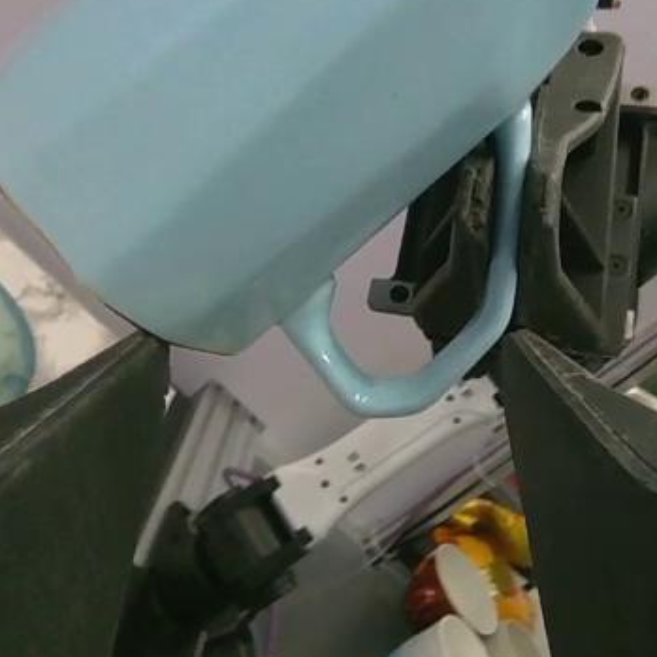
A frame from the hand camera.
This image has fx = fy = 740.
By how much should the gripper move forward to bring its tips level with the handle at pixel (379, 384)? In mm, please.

5 mm.

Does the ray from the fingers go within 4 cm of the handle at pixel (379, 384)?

Yes.

